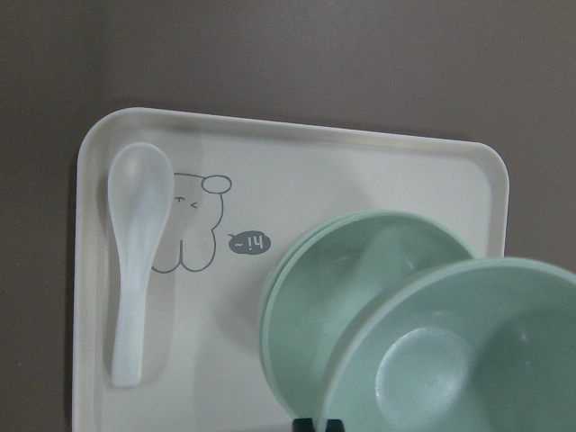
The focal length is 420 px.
Depth to the surface at (91,170), please.
24.0 cm
Please report the distance between the lens and the surface at (293,109).
28.4 cm
How far from the surface at (438,265) is the surface at (279,239)?
10.4 cm
Depth comparison between the surface at (279,239) and the surface at (79,109): which is farther?
the surface at (279,239)
How far is the surface at (293,109) located from the surface at (79,109)?
13.2 cm
